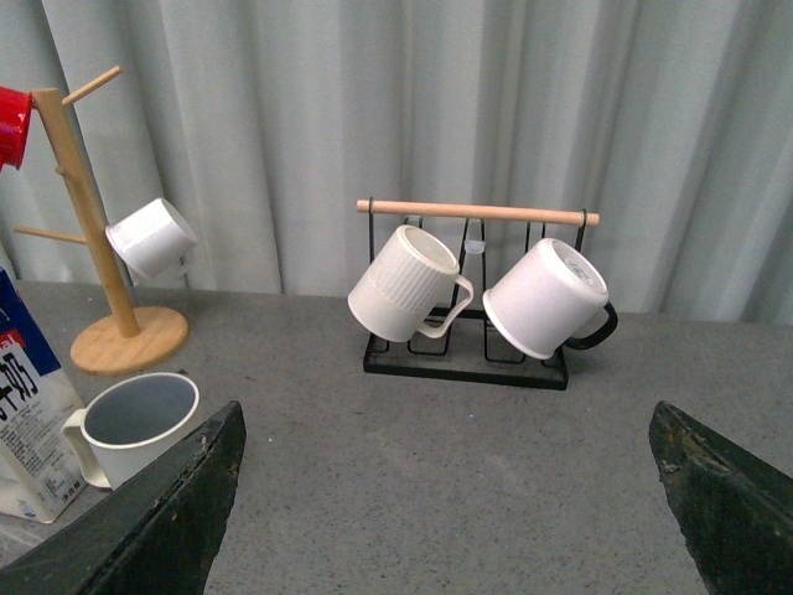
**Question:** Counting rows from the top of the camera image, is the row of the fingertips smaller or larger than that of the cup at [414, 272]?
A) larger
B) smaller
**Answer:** A)

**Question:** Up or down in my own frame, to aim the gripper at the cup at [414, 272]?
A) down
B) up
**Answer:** A)

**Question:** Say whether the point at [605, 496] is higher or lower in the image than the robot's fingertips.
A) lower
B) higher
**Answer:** A)

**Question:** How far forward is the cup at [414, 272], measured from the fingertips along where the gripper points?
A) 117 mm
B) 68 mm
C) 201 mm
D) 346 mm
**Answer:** D)

